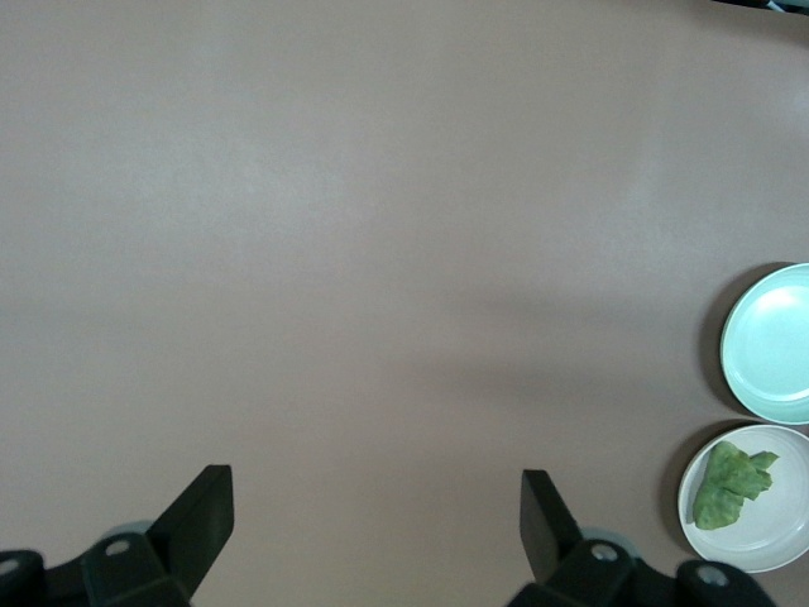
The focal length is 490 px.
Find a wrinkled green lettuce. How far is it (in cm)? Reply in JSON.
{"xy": [737, 477], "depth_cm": 59.4}
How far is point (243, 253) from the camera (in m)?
0.580
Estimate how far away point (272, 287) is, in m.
0.586
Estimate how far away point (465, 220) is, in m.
0.580
